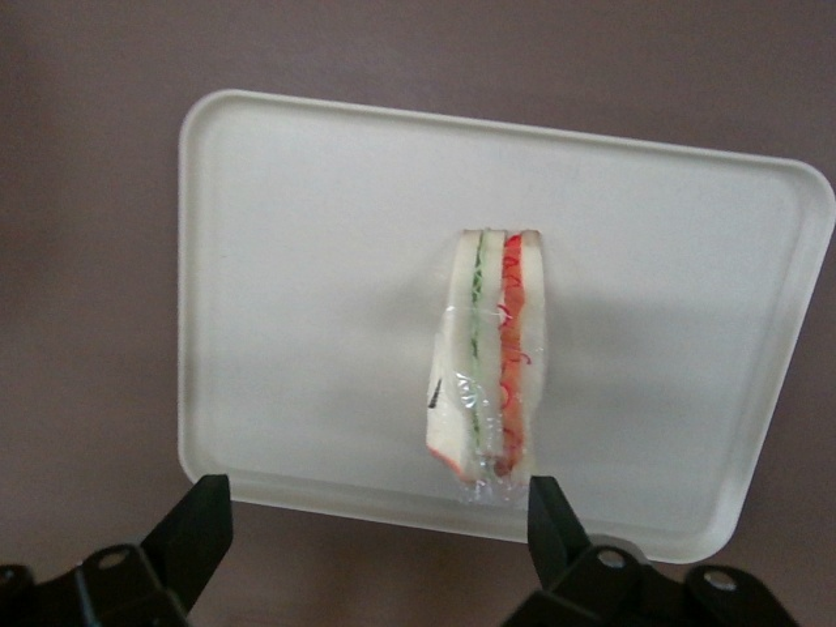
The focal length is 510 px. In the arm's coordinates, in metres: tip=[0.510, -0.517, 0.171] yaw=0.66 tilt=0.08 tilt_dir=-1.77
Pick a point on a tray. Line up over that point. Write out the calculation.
Tray: at (299, 261)
Spot straight below the gripper: (416, 347)
Offset right in the picture: about -0.072 m
Offset up in the picture: about 0.054 m
Picture right, in the arm's axes = (cos(yaw), sin(yaw)) = (cos(0.66), sin(0.66)) = (0.790, 0.613)
Picture up, in the arm's axes = (-sin(yaw), cos(yaw)) = (-0.613, 0.790)
Move = offset right * picture right + offset up * picture up = -0.072 * (0.790, 0.613) + 0.054 * (-0.613, 0.790) = (-0.090, -0.001) m
Target = tip + move = (0.510, -0.517) + (-0.090, -0.001) = (0.420, -0.518) m
Length of the move = sqrt((-0.090)^2 + (-0.001)^2) = 0.090 m
Lined up to begin with (within 0.02 m)? 0.090 >= 0.02, so no
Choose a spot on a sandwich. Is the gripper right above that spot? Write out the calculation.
Sandwich: at (486, 354)
Spot straight below the gripper: (416, 347)
Offset right in the picture: about 0.039 m
Offset up in the picture: about 0.013 m
Picture right, in the arm's axes = (cos(yaw), sin(yaw)) = (cos(0.66), sin(0.66)) = (0.790, 0.613)
Picture up, in the arm's axes = (-sin(yaw), cos(yaw)) = (-0.613, 0.790)
Move = offset right * picture right + offset up * picture up = 0.039 * (0.790, 0.613) + 0.013 * (-0.613, 0.790) = (0.023, 0.034) m
Target = tip + move = (0.510, -0.517) + (0.023, 0.034) = (0.533, -0.483) m
Length of the move = sqrt(0.023^2 + 0.034^2) = 0.041 m
Lined up (within 0.02 m)? 0.041 >= 0.02, so no
